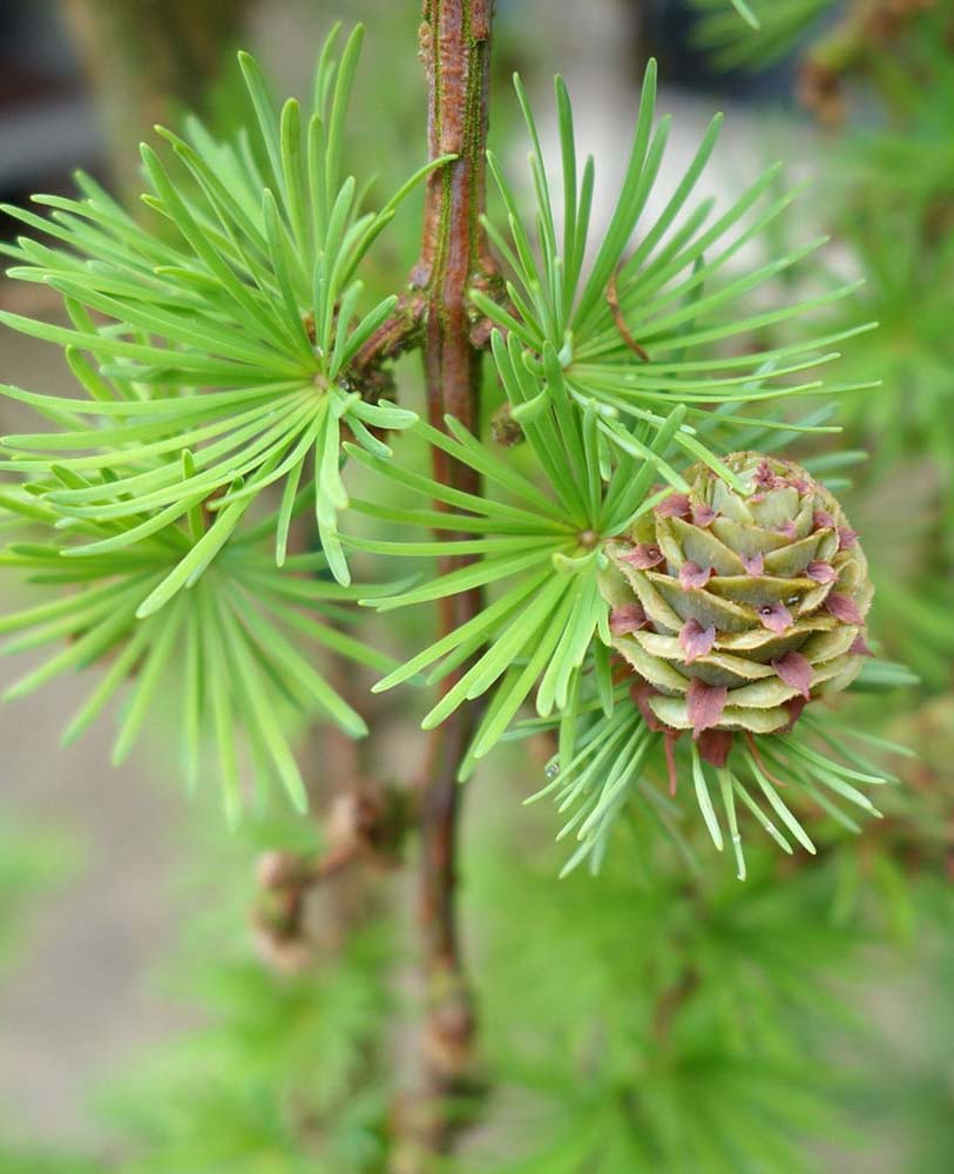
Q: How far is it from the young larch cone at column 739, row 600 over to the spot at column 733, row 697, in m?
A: 0.009 meters
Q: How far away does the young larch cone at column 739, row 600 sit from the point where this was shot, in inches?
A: 5.9 inches
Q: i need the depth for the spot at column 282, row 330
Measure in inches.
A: 6.2 inches
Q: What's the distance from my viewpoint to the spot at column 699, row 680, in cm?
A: 15.3 centimeters
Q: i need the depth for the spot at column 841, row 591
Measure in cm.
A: 15.4 centimeters
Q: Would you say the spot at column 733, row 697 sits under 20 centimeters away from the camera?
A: Yep
